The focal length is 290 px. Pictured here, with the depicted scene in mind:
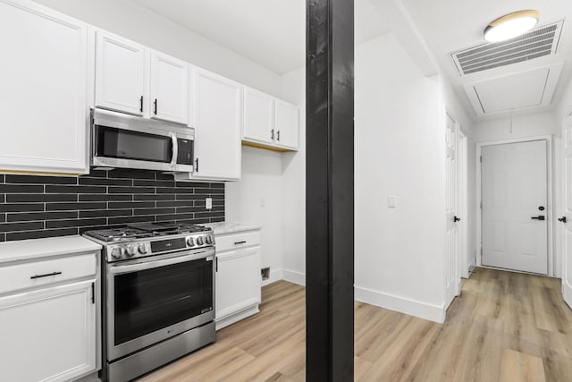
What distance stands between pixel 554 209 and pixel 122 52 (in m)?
5.53

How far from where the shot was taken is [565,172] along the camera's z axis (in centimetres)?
321

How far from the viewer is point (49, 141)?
1827 millimetres

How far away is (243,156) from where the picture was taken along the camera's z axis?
3477 mm

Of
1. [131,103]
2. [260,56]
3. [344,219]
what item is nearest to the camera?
[344,219]

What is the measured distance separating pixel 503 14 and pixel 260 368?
304cm

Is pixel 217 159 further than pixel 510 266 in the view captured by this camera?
No

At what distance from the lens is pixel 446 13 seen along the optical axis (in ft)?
6.91

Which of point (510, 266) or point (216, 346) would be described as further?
point (510, 266)

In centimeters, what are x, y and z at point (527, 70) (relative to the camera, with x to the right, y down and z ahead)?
(239, -119, 289)

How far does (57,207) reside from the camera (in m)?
2.10

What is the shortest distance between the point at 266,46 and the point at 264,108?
722mm

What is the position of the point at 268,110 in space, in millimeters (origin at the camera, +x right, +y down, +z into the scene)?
(-197, -908, 3299)

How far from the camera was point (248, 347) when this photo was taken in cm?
228

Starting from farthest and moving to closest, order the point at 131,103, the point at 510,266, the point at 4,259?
the point at 510,266 > the point at 131,103 > the point at 4,259

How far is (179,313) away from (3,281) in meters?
1.02

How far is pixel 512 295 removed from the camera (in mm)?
3432

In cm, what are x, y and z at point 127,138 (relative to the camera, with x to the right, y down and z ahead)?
(-115, -38, 212)

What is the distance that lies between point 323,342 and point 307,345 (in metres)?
0.08

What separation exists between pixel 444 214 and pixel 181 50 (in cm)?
300

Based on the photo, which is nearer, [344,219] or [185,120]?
[344,219]

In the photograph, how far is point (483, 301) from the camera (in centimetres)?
326

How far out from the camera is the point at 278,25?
113 inches
